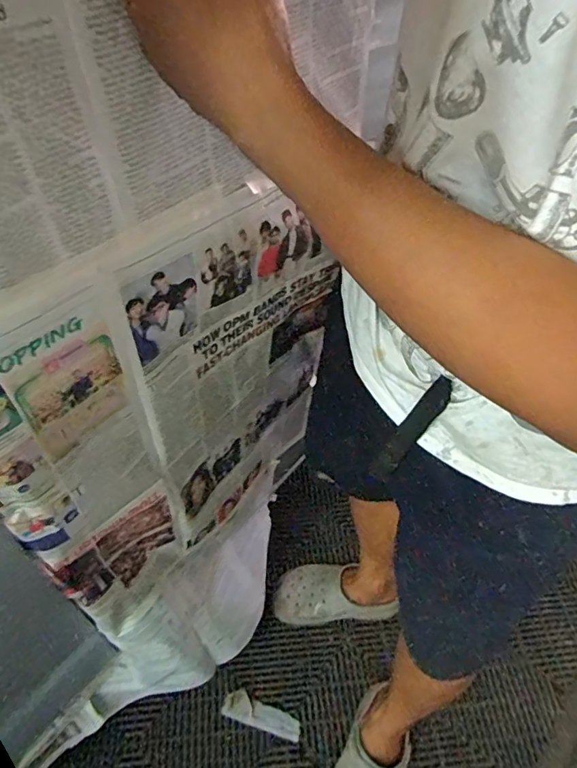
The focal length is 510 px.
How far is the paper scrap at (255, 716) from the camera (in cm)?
102.7
